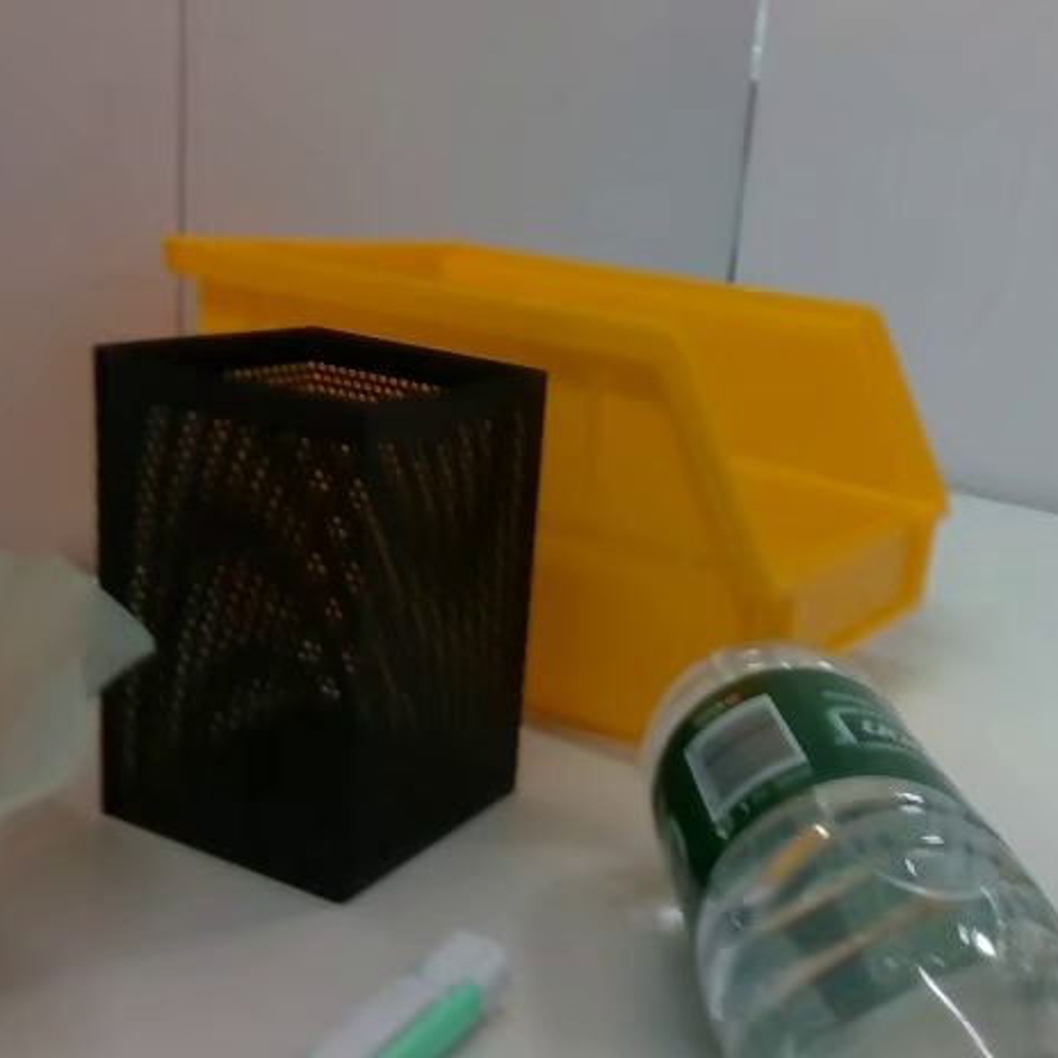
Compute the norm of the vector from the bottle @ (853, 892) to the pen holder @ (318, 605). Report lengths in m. 0.127 m
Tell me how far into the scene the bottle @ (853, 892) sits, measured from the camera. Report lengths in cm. 22.2 cm
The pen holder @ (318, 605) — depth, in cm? 28.6 cm
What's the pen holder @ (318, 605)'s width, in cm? 9.0 cm
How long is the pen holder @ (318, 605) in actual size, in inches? 5.6 in
